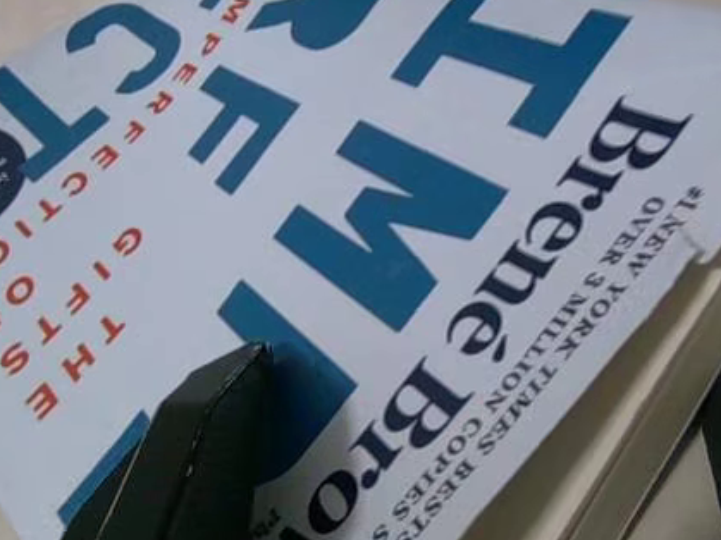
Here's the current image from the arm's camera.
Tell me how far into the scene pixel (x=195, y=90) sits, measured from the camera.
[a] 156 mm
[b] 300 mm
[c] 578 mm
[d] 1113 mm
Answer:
a
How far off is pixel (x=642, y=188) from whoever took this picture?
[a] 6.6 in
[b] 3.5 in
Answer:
b
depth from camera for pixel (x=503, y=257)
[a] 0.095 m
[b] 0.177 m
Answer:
a
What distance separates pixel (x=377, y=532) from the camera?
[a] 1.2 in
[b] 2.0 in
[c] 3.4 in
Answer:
c
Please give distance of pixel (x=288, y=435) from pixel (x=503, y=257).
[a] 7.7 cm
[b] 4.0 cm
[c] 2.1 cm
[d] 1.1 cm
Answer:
b
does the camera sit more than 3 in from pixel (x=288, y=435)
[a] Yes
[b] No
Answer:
a
